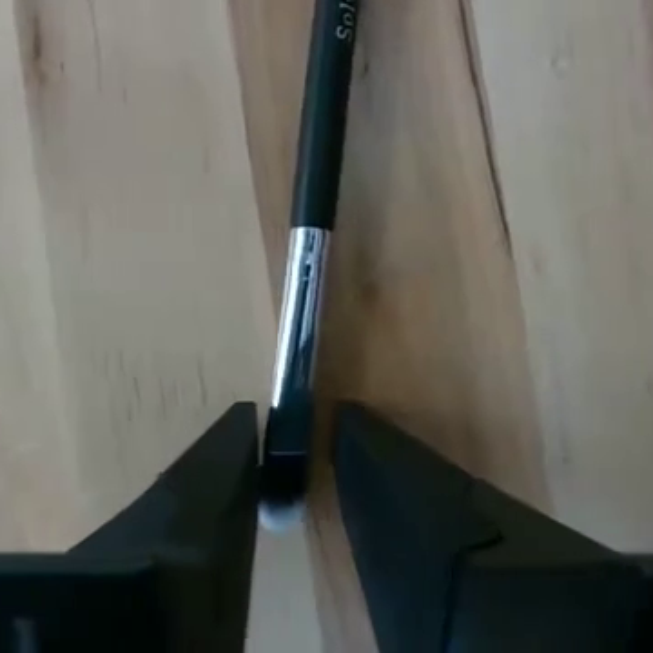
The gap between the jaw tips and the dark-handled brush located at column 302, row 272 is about 3.4cm.
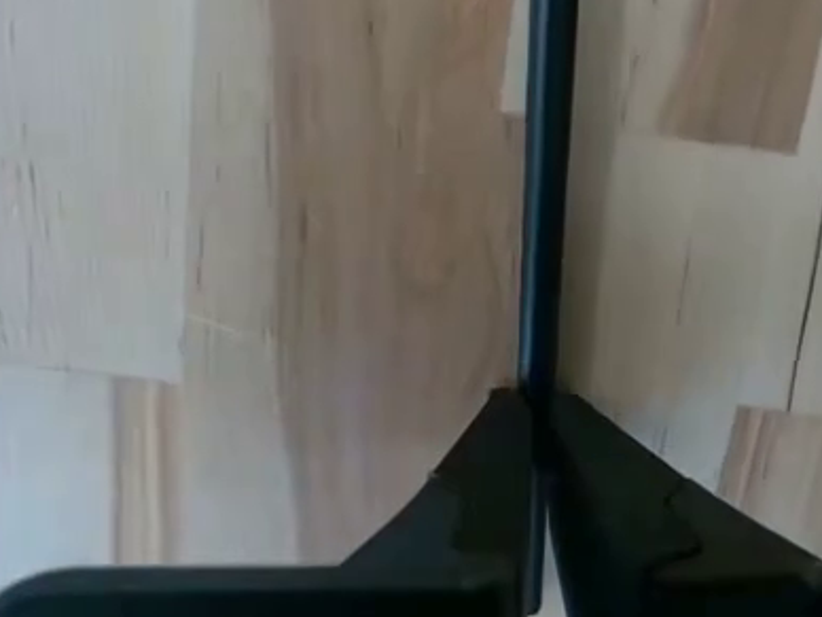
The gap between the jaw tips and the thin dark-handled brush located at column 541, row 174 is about 4.1cm.
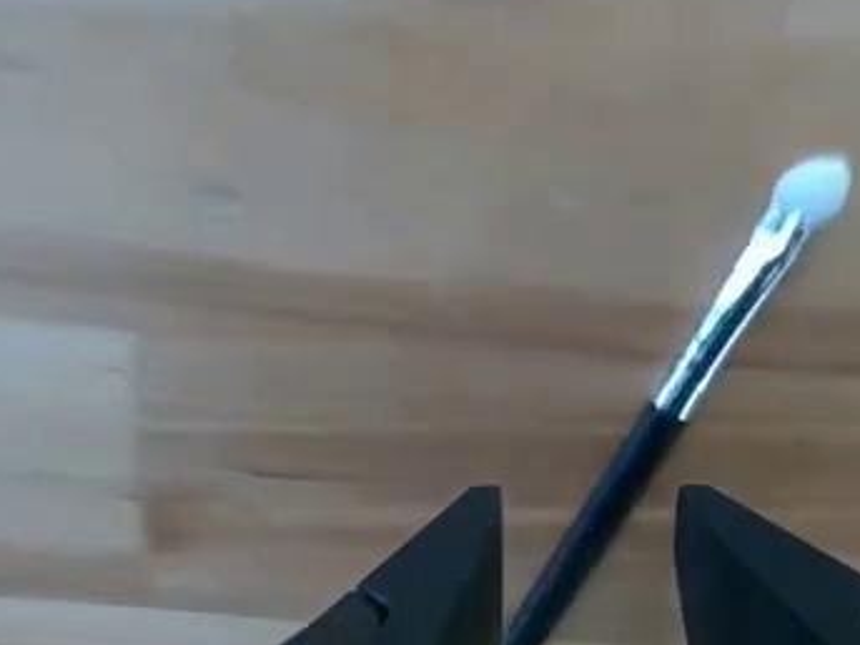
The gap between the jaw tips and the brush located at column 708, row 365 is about 2.5cm.
